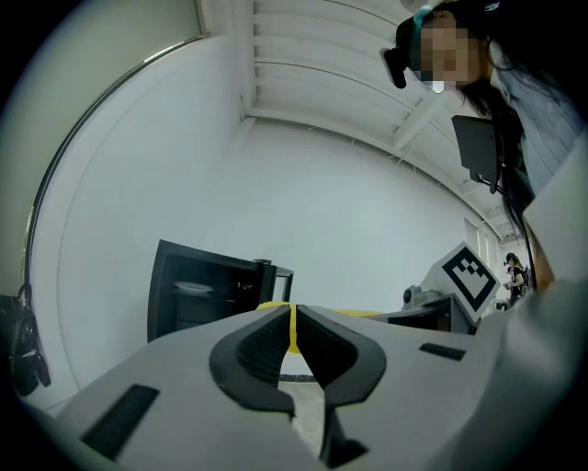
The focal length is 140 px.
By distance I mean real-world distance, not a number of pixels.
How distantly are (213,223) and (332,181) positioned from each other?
1.224m

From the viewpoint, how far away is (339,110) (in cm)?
132.9

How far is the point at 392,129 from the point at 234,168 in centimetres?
204.4

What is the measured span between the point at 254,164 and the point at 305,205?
27.23 inches

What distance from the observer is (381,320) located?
0.093 meters

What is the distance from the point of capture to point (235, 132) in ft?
4.371

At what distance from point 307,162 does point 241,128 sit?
919 millimetres

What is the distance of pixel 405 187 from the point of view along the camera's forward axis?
1.526m

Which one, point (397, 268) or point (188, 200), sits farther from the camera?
point (397, 268)

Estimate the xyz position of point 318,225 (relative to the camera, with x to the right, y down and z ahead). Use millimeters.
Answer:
(214, -86, 1252)

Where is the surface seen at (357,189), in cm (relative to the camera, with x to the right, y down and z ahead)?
(68.8, -49.6, 140.3)

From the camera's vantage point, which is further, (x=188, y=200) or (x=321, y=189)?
(x=321, y=189)

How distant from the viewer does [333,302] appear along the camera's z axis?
112.6 centimetres

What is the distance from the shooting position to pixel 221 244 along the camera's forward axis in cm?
109.1

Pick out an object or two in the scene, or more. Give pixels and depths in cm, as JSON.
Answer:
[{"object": "fridge", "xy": [211, 295], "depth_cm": 53.8}]

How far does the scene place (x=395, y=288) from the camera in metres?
1.216

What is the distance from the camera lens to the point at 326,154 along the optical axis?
146.5cm

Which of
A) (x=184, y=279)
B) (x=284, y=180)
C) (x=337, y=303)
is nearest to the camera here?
(x=184, y=279)
